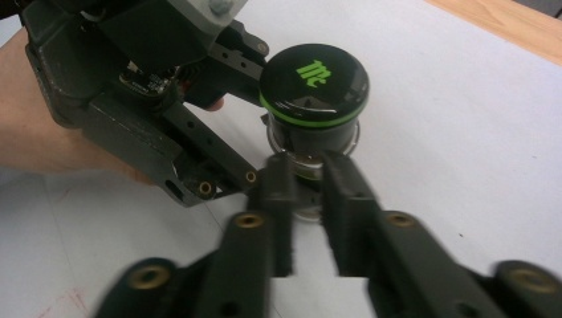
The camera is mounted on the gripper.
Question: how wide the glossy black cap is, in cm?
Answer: around 4.0 centimeters

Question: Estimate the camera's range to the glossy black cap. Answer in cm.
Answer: around 10.7 centimeters

